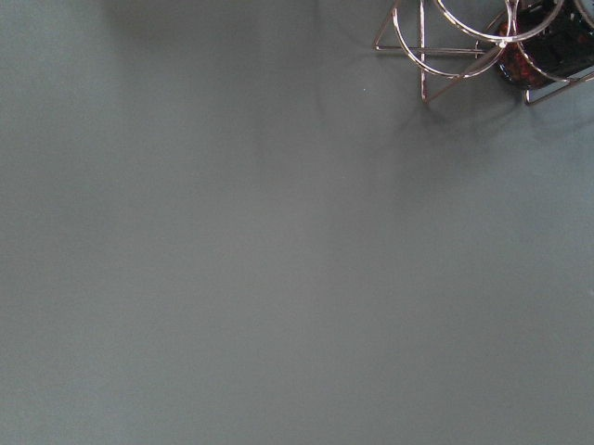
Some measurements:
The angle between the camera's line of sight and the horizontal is 84 deg.
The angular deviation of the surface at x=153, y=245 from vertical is 90 deg.
